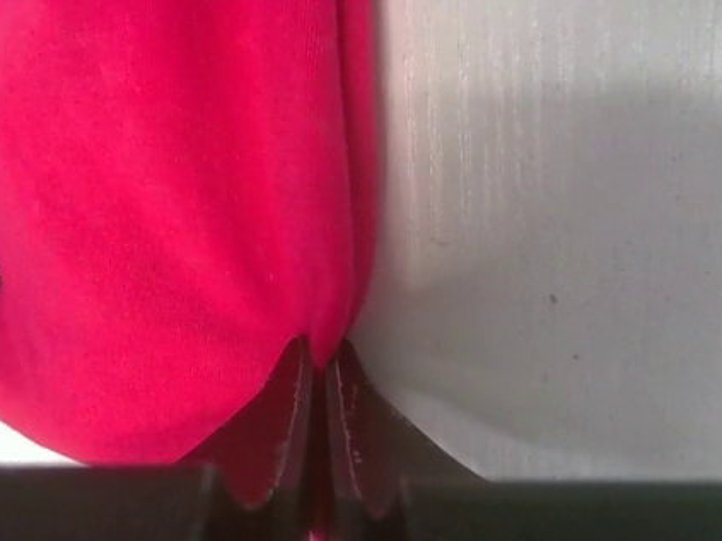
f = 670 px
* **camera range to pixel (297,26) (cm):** 12.4
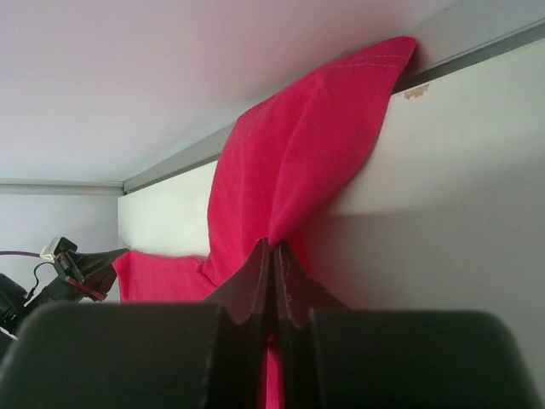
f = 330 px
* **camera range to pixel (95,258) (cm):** 56.8
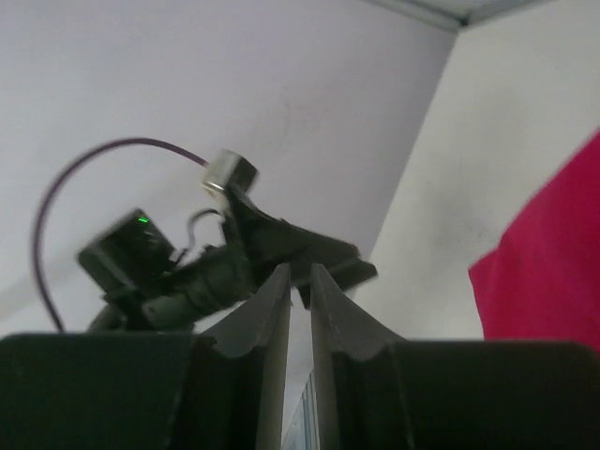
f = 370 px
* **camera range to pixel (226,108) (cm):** 60.8
